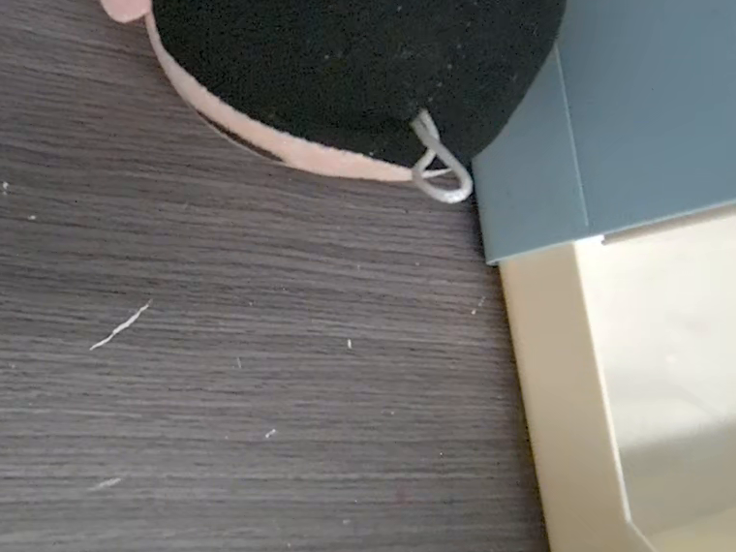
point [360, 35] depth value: 15.7 cm.
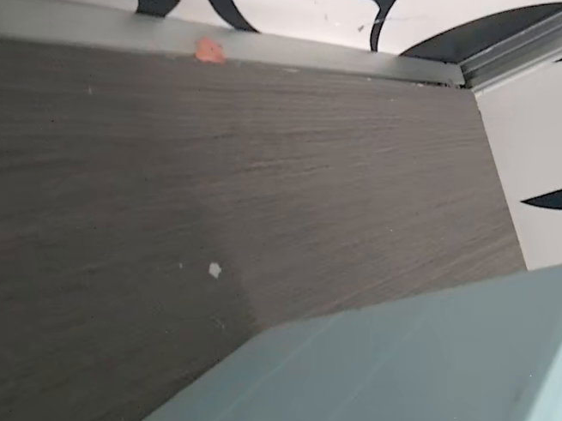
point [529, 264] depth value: 65.4 cm.
